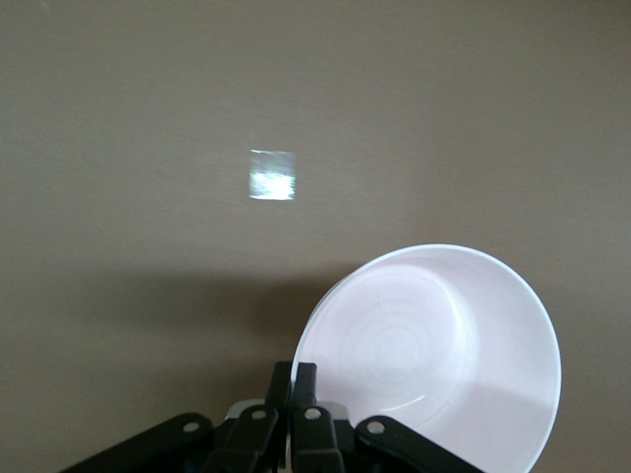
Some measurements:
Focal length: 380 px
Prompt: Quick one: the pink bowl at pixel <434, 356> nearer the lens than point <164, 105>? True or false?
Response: True

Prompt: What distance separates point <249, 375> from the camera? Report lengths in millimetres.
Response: Around 237mm

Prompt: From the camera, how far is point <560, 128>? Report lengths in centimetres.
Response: Around 26.1cm

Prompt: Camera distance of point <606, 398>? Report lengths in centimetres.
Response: Around 26.9cm

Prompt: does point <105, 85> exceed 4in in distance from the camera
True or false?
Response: True

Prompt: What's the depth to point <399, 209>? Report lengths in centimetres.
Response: Around 24.8cm

